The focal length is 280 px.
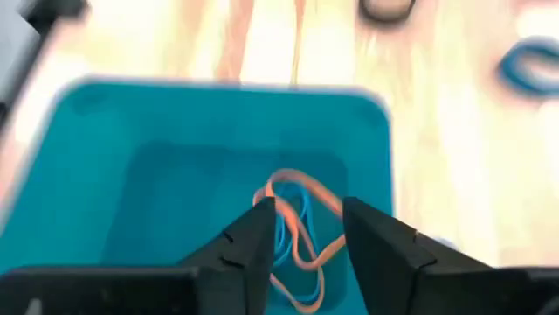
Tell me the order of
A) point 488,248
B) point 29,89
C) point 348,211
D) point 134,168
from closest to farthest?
1. point 348,211
2. point 488,248
3. point 134,168
4. point 29,89

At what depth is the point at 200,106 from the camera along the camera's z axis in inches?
6.70

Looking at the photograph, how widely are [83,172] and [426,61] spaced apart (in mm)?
262

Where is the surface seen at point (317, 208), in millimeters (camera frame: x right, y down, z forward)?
(25, 33, 192)

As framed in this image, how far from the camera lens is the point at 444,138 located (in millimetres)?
206

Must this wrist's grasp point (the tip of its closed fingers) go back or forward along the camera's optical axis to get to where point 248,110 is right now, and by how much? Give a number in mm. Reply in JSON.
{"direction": "forward", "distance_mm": 61}

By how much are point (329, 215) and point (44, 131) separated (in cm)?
17.3

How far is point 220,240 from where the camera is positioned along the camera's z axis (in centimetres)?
7.0

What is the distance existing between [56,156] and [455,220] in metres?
0.245

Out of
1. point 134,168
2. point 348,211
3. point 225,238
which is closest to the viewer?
point 225,238

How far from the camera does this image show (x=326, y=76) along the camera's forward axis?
230 mm

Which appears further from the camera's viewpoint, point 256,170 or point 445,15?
point 445,15

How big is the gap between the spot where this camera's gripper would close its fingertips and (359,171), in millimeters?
75

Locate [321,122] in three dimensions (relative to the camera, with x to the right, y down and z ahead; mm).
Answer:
(25, -22, 175)

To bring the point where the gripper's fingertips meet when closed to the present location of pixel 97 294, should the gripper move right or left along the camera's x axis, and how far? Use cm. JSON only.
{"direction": "left", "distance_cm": 3.4}

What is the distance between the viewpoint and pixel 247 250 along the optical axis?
6.5cm

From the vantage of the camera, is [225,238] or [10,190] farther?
[10,190]

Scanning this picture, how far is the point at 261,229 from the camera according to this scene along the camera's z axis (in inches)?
3.02

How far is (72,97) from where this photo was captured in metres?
0.161

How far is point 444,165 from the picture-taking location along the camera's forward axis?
199mm

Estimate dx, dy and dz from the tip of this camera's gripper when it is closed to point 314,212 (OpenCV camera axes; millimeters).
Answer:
(12, 17, 82)

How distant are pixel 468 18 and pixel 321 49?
5.16 inches

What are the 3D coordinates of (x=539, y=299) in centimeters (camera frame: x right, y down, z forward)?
(3.3, 1.8, 3.6)

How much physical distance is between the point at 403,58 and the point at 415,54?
0.036 feet

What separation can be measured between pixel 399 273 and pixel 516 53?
0.253m

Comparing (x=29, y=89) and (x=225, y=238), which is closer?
(x=225, y=238)

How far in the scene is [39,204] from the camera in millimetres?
146
